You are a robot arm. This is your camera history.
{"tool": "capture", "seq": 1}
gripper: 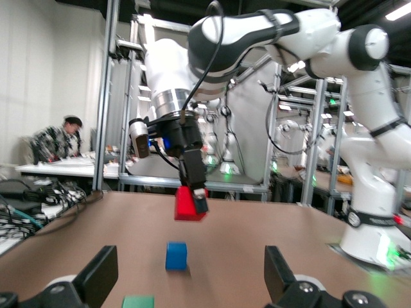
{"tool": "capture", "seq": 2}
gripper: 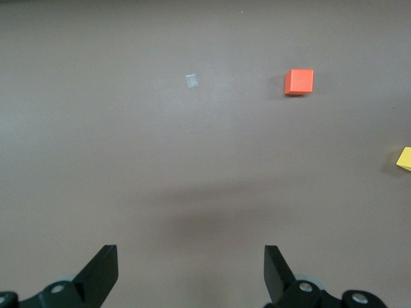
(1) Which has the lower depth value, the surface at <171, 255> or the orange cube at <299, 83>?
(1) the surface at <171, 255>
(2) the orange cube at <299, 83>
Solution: 2
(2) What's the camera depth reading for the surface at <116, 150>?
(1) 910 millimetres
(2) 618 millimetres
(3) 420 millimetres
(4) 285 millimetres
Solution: 2
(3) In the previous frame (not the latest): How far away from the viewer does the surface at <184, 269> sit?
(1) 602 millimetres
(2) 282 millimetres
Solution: 1
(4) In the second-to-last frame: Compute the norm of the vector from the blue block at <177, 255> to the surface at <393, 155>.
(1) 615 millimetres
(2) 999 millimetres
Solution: 1
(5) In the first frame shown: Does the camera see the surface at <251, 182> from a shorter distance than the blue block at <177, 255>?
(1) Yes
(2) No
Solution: 2
